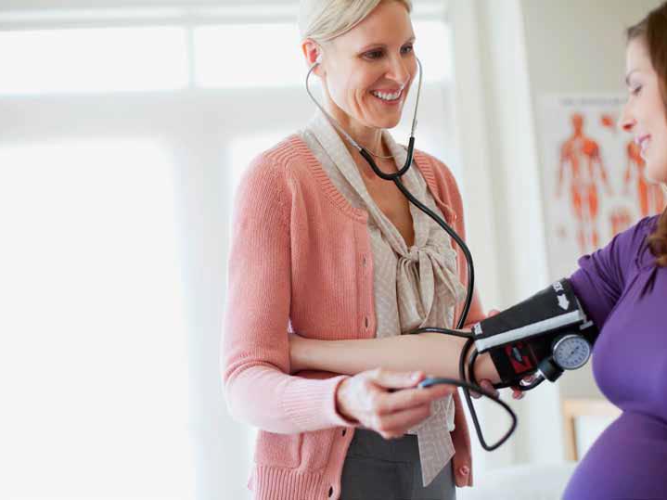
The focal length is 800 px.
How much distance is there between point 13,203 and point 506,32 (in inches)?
82.6

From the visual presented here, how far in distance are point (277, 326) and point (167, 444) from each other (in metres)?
2.14

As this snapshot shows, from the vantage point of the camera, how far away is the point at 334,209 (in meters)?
1.33

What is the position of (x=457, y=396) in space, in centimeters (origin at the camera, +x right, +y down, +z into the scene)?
(23, 27, 148)

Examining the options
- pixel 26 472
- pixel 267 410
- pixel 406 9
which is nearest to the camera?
pixel 267 410

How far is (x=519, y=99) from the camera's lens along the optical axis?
128 inches

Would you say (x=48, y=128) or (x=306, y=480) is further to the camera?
(x=48, y=128)

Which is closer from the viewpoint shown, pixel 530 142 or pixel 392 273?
pixel 392 273

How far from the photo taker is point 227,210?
327 centimetres

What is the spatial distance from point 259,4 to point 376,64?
2.04m

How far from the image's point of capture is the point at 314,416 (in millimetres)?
1107

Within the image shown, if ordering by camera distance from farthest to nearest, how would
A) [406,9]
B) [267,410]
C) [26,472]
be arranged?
[26,472] > [406,9] > [267,410]

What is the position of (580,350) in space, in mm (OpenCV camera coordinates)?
(393, 160, 1272)

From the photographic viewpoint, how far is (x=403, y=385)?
3.30 feet

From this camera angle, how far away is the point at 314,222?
1310 millimetres

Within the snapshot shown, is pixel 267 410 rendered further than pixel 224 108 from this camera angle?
No

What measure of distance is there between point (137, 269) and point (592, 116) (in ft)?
6.36

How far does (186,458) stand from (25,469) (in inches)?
24.1

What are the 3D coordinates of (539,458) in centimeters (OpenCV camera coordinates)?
(86, 87, 331)

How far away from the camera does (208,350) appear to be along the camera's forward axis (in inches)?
127

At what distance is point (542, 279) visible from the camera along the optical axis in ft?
10.4

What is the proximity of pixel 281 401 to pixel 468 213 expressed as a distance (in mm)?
2359

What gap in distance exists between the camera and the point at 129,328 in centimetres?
318
